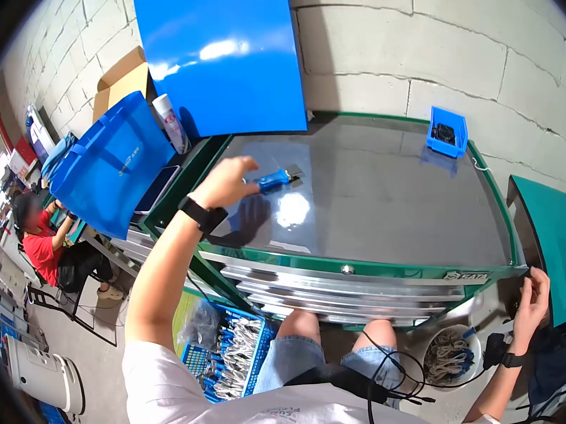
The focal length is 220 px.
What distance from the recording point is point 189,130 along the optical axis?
2.092 ft

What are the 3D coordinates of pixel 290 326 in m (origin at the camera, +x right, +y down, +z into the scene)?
(0.017, 0.348, 0.598)

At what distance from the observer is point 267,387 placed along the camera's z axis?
1.427ft

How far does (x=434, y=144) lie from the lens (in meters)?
0.413

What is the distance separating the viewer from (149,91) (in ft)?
1.689

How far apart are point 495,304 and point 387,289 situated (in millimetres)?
1185

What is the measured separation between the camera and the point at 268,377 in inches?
18.22

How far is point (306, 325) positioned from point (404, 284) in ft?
1.090

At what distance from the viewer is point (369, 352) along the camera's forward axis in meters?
0.478

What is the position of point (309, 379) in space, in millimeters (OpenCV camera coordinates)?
(48, 349, 351)

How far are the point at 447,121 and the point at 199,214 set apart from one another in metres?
0.631

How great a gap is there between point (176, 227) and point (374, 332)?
0.584 metres

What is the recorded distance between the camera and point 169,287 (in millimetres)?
256

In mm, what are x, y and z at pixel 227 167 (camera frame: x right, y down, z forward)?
(-86, -69, 324)

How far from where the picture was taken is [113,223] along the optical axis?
43.1 cm

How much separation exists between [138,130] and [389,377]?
0.942 metres

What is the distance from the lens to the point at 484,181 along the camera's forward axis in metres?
0.334
